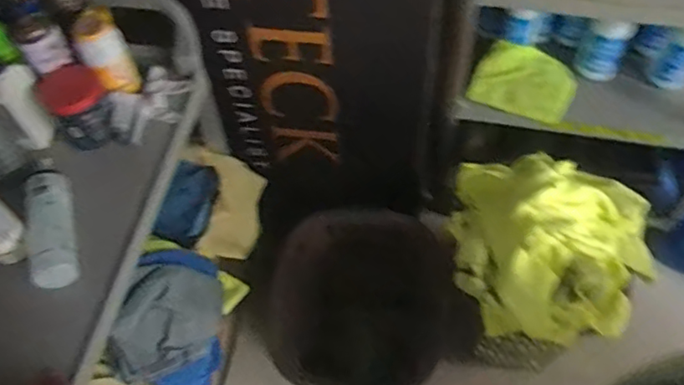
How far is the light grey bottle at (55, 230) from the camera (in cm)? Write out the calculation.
Endpoints: (42, 158), (55, 288)
Real span ≈ 19.2 cm
Apparent span = √((55 − 42)² + (288 − 158)²) = 131 px
Focal length ≈ 590 px
Distance from the camera = focal length × real span / apparent span = 590 × 19.2 / 131 = 86.5 cm
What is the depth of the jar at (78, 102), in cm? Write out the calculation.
Endpoints: (55, 70), (106, 144)
Real span ≈ 14.5 cm
Apparent span = √((106 − 55)² + (144 − 70)²) = 90 px
Distance from the camera = focal length × real span / apparent span = 590 × 14.5 / 90 = 95.1 cm
